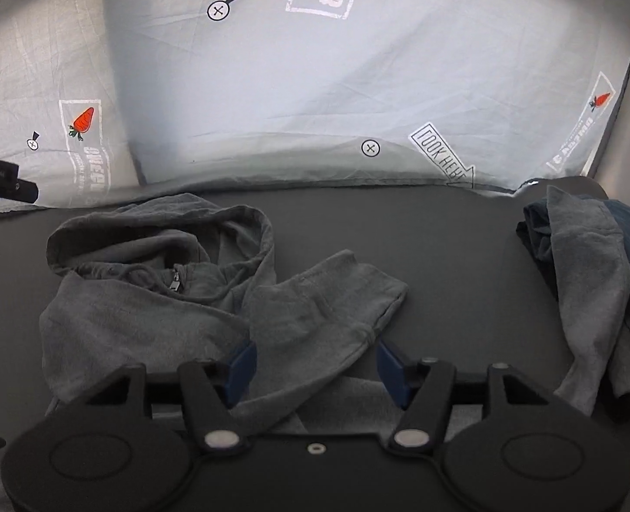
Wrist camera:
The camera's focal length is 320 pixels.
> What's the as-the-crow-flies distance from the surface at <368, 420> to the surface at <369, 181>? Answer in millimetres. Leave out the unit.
362
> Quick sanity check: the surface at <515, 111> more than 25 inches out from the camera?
No.
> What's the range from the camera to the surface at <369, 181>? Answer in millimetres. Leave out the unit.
482
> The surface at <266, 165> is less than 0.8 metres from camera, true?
Yes.
